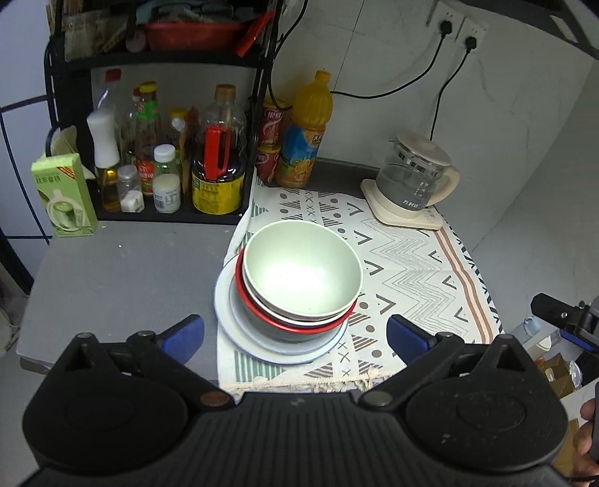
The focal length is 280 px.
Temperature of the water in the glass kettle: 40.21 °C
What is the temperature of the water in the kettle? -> The water in the kettle is at 40.21 °C.
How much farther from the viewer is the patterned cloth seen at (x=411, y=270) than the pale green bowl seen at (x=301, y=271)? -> 168 millimetres
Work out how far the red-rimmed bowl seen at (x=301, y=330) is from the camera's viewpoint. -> 306 millimetres
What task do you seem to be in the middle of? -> You seem to be about to handle the stacked bowls and plates, though nothing is held yet.
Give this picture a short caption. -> A robot gripper faces a stack of dishes on a kitchen counter.
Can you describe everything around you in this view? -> A grey counter holds bowls and plates stacked on a patterned cloth, with a glass kettle on a pale base behind them. A black rack on the left is filled with bottles and jars, and a tall yellow bottle stands beside it. Your two dark gripper arms with blue pads reach in from the bottom, and part of another device and a hand show at the right edge.
